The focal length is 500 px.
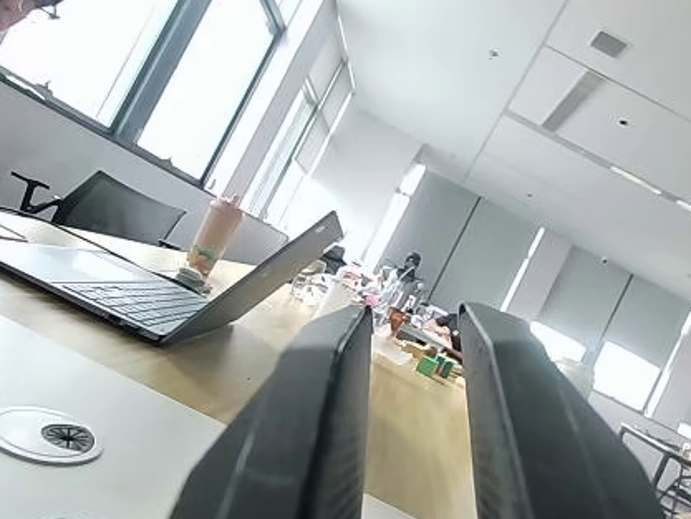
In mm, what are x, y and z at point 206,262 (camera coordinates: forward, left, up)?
(1026, 270, -9)

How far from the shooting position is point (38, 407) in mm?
330

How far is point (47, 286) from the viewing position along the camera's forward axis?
0.562 m

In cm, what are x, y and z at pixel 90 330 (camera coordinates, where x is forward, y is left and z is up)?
(50.7, 24.1, -7.0)

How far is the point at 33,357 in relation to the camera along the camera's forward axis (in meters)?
0.392

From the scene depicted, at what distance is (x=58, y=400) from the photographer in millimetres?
349

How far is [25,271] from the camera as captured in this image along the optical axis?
0.569 m

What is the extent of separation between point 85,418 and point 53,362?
8.3cm

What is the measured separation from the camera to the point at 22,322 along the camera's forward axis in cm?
45.1

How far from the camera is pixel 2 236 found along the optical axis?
689mm

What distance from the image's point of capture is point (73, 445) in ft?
1.007

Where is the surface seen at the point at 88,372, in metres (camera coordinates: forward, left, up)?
(0.411, 0.199, -0.089)

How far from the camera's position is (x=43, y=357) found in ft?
1.309
